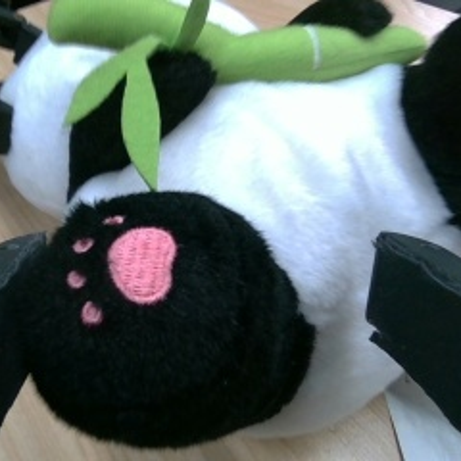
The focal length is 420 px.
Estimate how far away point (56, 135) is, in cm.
16.2
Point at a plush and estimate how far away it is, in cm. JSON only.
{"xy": [225, 185], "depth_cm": 10.7}
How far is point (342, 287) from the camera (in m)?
0.10
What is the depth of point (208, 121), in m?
0.12
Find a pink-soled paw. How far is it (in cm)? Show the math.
Location: (145, 248)
Edges: (110, 266), (171, 266)
Size in the image = 171 − 110 = 61 px
Actual size ≈ 1.1 cm
Distance from the camera = focal length × actual size ÷ size in the image = 420 × 1.1 ÷ 61 = 7.6 cm
